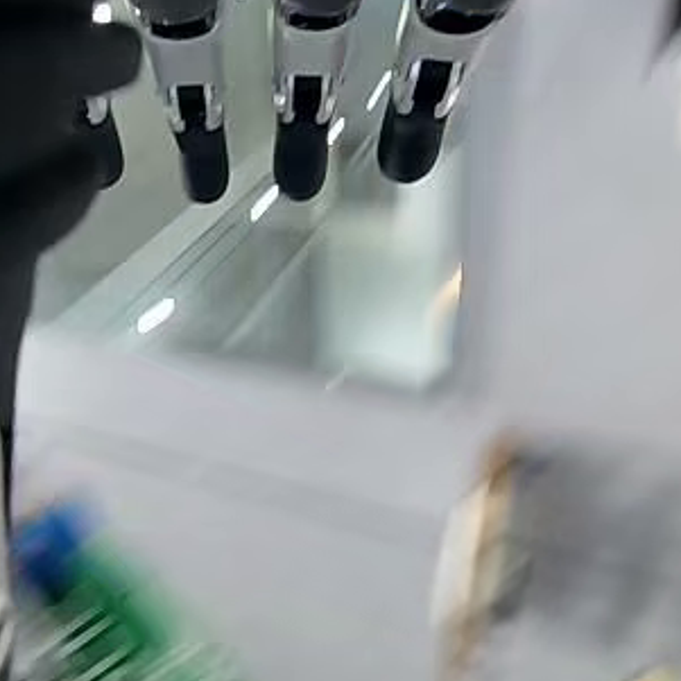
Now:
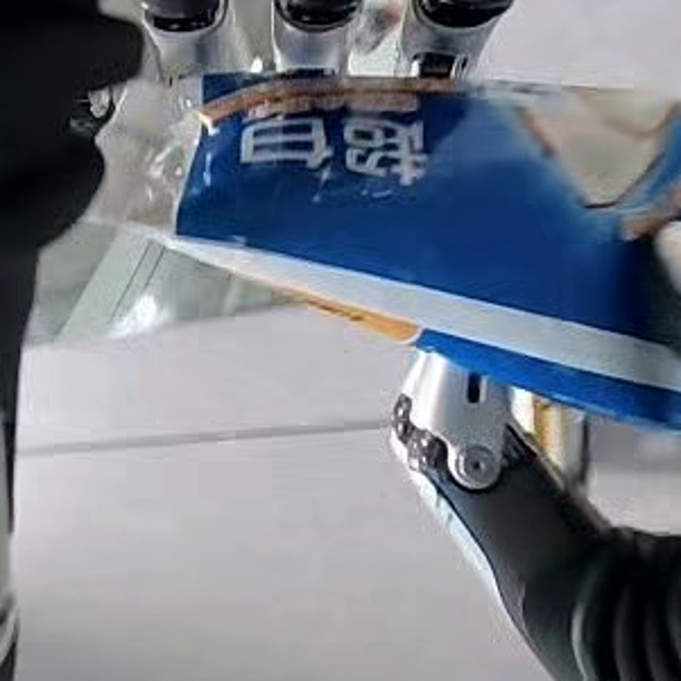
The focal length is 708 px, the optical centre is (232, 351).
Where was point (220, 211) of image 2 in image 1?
moved
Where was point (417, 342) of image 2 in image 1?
moved
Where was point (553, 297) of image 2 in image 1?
moved
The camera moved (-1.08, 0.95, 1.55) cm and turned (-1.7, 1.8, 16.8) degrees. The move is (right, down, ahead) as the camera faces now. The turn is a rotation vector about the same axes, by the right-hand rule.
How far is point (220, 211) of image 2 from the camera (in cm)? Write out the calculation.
Match in image 1: it moved, so can't triangulate
Depth: about 13.6 cm
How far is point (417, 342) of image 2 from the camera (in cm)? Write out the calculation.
Match in image 1: it moved, so can't triangulate
Depth: about 13.9 cm
